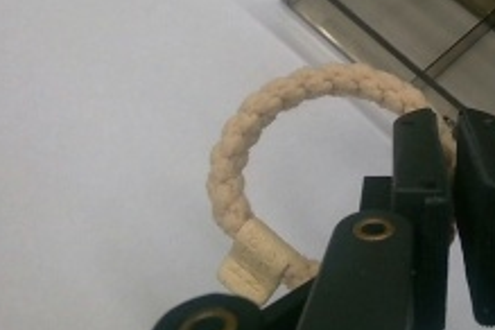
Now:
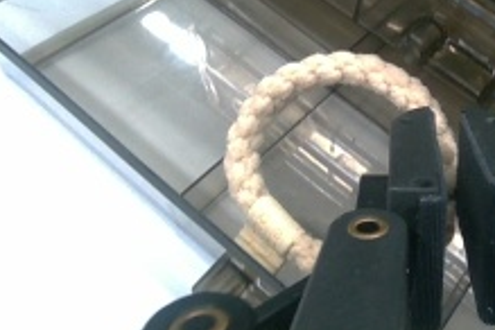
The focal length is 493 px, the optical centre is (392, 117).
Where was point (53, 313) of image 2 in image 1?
[331, 146]
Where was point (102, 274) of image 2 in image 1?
[355, 128]
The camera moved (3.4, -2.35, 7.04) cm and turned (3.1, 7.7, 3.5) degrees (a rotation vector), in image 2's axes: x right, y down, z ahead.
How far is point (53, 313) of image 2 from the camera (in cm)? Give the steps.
Match in image 1: (331, 146)
Lens distortion: small
Without the rotation = (331, 146) rotated by (-3.1, -7.7, -3.5) degrees = (265, 180)
Disparity in x = 265 - 53 = 212 px
Pixels from centre = 265 - 392 = -127 px
Depth = (focal length × move right - pixels from centre × move ahead) / disparity = (493 × 3.4 - (-127) × 7.04) / 212 = (1676.2 - (-894.08)) / 212 = 2570.28 / 212 = 12.1 cm
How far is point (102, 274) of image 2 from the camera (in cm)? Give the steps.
Match in image 1: (355, 128)
Lens distortion: small
Without the rotation = (355, 128) rotated by (-3.1, -7.7, -3.5) degrees = (289, 160)
Disparity in x = 289 - 102 = 187 px
Pixels from centre = 289 - 392 = -103 px
Depth = (focal length × move right - pixels from centre × move ahead) / disparity = (493 × 3.4 - (-103) × 7.04) / 187 = (1676.2 - (-725.12)) / 187 = 2401.32 / 187 = 12.8 cm
